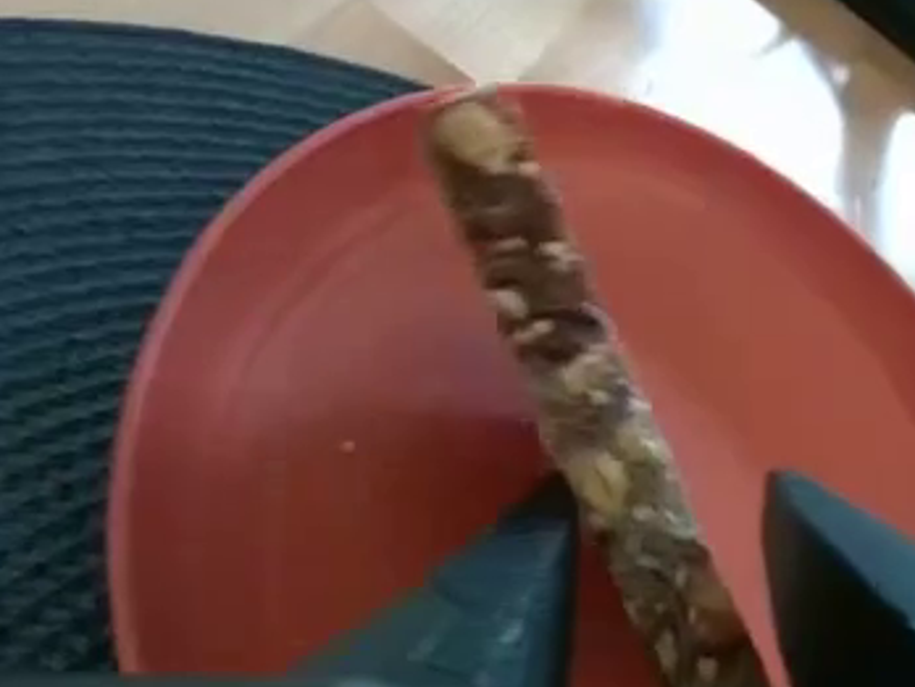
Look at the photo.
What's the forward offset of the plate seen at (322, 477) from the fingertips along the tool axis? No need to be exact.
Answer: Along the tool axis, the plate seen at (322, 477) sits beyond the tool tip by 3 cm.
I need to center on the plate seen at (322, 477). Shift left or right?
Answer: Relative to the end effector, the plate seen at (322, 477) falls on the left.
